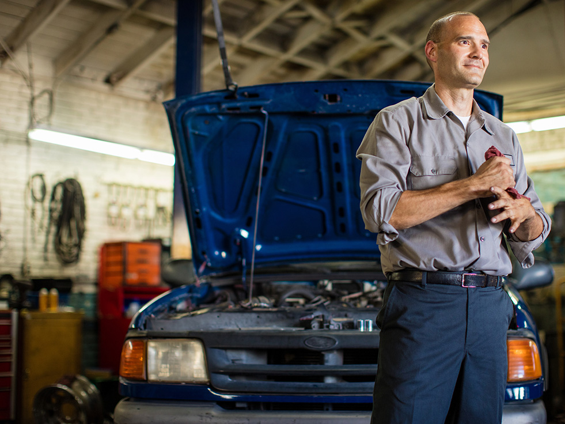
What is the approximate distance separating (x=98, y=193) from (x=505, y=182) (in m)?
7.49

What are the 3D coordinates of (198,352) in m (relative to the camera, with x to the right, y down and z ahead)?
(-0.31, 0.53, 2.15)

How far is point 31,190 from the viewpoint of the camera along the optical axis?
24.3 feet

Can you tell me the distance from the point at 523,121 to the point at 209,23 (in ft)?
14.0

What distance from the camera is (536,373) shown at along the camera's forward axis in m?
2.02

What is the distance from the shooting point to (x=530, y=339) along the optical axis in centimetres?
205

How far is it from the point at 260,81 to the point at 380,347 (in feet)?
25.0

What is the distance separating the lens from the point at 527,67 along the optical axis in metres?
6.93

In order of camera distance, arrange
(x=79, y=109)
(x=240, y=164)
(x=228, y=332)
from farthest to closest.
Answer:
(x=79, y=109)
(x=240, y=164)
(x=228, y=332)

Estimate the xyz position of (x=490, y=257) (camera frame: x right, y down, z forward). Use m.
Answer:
(0.50, 0.11, 1.35)

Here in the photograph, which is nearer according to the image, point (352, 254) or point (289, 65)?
point (352, 254)

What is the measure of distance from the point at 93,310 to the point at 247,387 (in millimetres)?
6178

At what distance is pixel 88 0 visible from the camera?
6.40 metres

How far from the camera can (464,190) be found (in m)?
1.27

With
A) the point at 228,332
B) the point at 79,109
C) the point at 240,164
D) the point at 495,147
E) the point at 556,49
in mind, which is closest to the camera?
the point at 495,147

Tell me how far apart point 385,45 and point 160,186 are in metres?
3.96

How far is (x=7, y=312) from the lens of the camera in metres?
5.14

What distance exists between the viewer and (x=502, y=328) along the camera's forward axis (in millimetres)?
1387

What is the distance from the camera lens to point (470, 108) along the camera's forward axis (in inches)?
58.3

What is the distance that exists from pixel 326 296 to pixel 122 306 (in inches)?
168

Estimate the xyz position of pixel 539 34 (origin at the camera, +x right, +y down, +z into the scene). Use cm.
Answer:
(304, -210, 664)

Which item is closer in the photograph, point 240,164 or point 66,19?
point 240,164

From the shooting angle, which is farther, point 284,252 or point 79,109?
point 79,109
